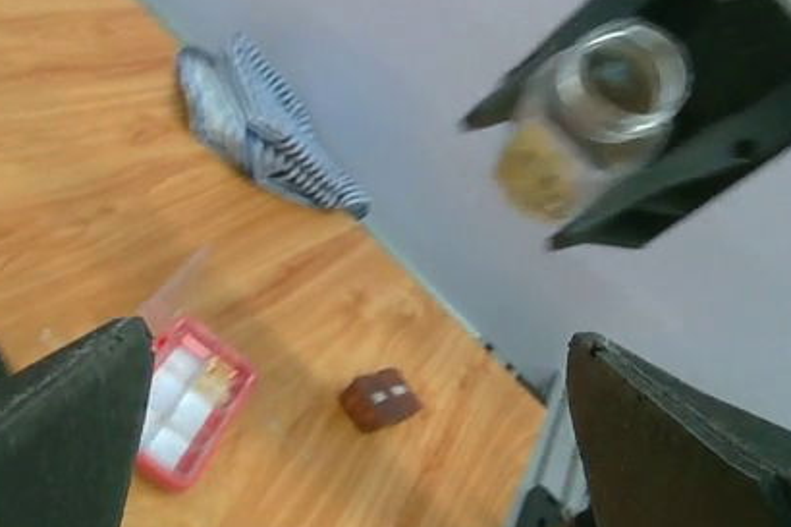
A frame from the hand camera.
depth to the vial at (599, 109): 0.246 meters
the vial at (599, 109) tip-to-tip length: 0.078 meters
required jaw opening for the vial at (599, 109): 0.047 meters
